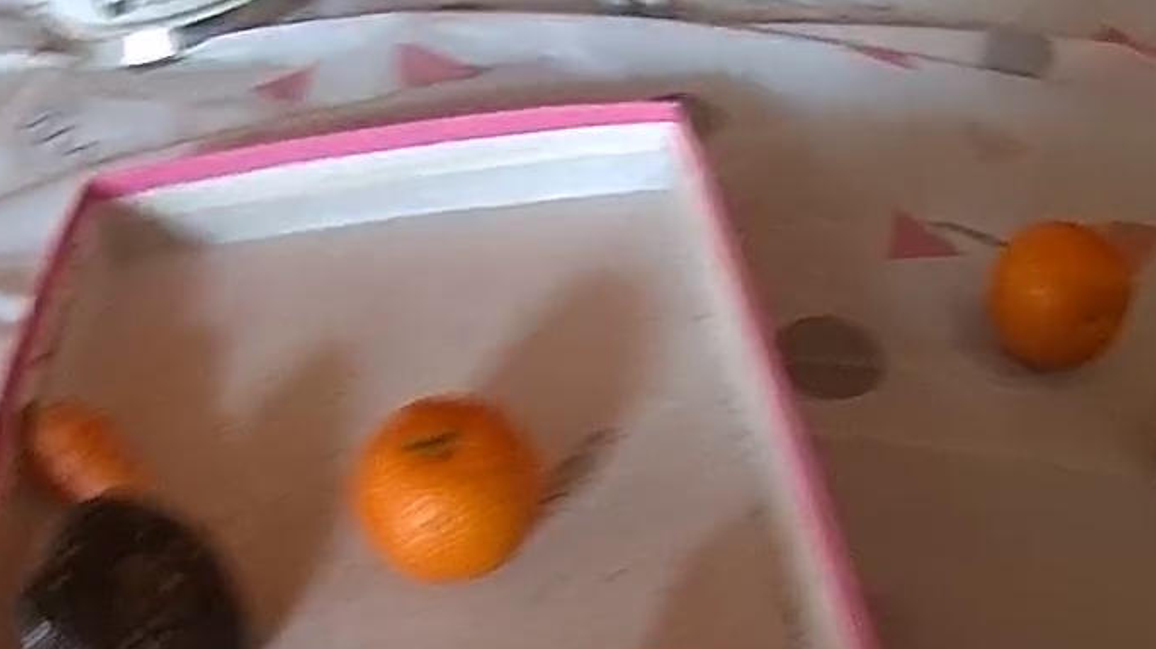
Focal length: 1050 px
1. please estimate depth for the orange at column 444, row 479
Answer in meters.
0.200 m.
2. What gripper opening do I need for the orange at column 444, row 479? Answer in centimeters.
3.7 cm.
